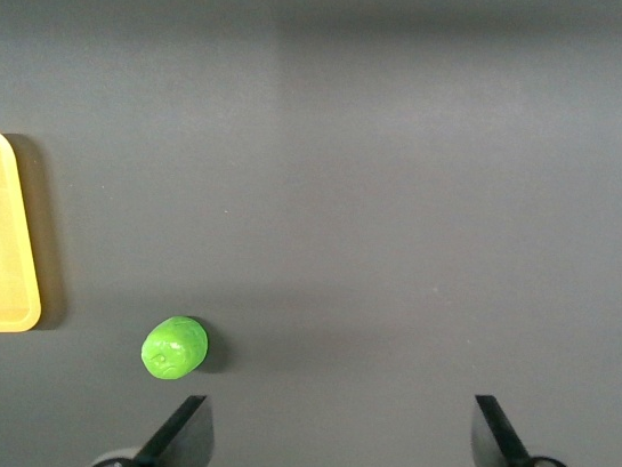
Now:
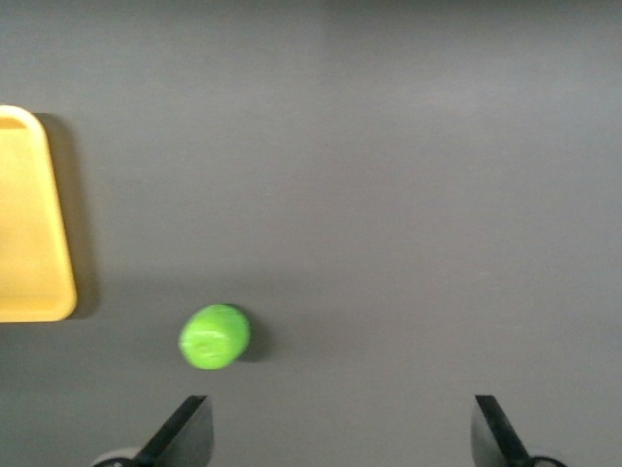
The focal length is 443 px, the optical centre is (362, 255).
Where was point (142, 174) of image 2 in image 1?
[107, 191]
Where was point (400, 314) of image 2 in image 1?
[354, 328]
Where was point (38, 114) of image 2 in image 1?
[9, 135]
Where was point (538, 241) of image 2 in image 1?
[486, 258]
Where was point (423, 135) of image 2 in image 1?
[374, 157]
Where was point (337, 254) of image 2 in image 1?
[293, 269]
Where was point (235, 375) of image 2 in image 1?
[194, 385]
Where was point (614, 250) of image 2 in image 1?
[559, 268]
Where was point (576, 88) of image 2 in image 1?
[518, 114]
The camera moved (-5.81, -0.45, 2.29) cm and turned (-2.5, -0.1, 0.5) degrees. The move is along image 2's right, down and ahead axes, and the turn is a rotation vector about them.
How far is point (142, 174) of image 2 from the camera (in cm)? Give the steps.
Same point in image 1: (107, 191)
Lens distortion: small
Corrected for the turn = (107, 191) rotated by (2.5, 0.1, -0.5) degrees = (106, 173)
Shift in x = 106 - 142 = -36 px
Pixels from centre = 106 - 362 = -256 px
Depth = (focal length * move right - pixels from centre * move ahead) / shift = (443 * (-5.81) - (-256) * 2.29) / (-36) = (-2573.83 - (-586.24)) / (-36) = -1987.59 / (-36) = 55.2 cm
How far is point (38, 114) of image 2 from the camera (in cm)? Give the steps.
Same point in image 1: (9, 135)
Lens distortion: small
Corrected for the turn = (9, 135) rotated by (2.5, 0.1, -0.5) degrees = (5, 117)
Shift in x = 5 - 38 = -33 px
Pixels from centre = 5 - 362 = -357 px
Depth = (focal length * move right - pixels from centre * move ahead) / shift = (443 * (-5.81) - (-357) * 2.29) / (-33) = (-2573.83 - (-817.53)) / (-33) = -1756.3 / (-33) = 53.2 cm
